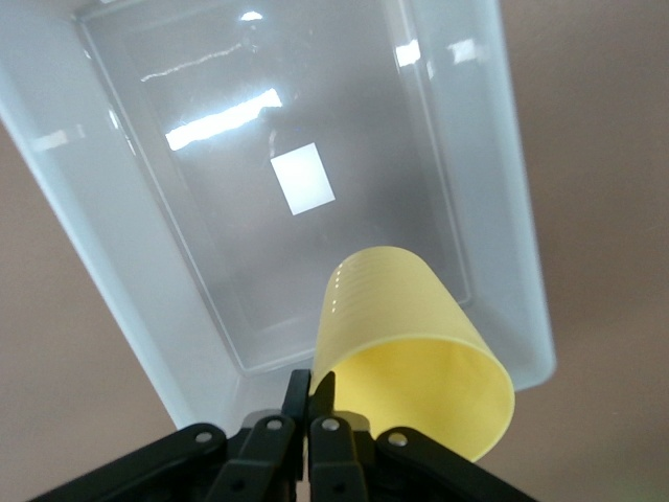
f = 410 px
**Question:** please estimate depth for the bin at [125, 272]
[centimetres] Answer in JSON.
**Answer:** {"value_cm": 24.3}

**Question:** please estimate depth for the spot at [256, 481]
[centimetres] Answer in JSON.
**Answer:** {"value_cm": 8.7}

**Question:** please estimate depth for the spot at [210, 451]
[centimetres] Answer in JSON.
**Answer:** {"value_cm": 10.5}

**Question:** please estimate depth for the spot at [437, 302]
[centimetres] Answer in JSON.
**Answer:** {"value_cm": 16.0}

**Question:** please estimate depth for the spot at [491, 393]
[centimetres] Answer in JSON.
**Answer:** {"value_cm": 16.0}

